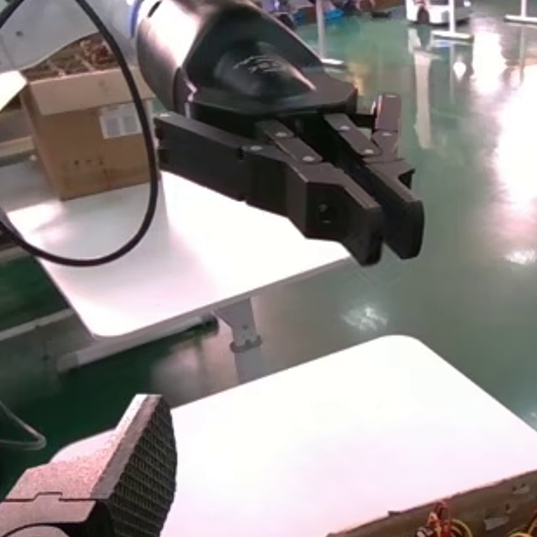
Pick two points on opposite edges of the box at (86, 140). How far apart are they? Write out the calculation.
Physical size ≈ 29.1 cm
Edge pixels: (71, 75), (99, 191)
Size in the image = √((99 - 71)² + (191 - 75)²) = 119 px
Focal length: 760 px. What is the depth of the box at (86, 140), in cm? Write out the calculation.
Depth = focal length · physical size / size in the image = 760 · 29.1 / 119 = 185.8 cm
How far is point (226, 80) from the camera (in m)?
0.349
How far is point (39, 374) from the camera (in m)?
2.220
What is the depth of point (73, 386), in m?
2.171
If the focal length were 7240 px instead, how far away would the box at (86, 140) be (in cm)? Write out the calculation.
Depth = focal length · physical size / size in the image = 7240 · 29.1 / 119 = 1770.5 cm
